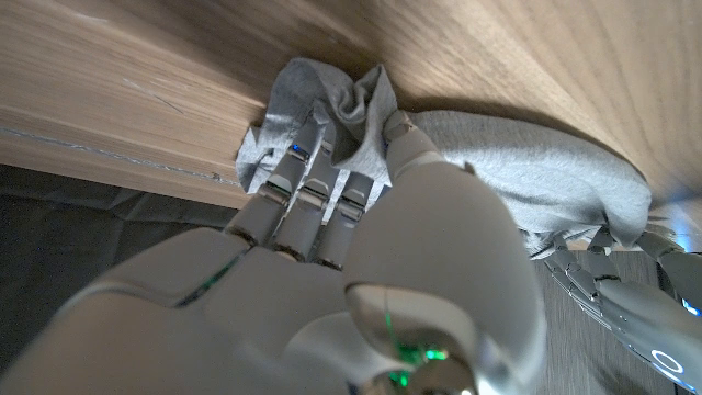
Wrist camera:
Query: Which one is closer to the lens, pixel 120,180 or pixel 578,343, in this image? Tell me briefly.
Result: pixel 120,180
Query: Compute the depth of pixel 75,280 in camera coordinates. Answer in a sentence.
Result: It's about 44.9 cm away.
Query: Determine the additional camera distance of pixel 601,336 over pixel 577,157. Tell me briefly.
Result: Something like 115.3 cm.
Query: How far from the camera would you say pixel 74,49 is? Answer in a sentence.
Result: I'd say 13.6 cm.
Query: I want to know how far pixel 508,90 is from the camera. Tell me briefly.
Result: Around 12.8 cm.
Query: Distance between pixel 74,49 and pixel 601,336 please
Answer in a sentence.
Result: It's about 205.4 cm.
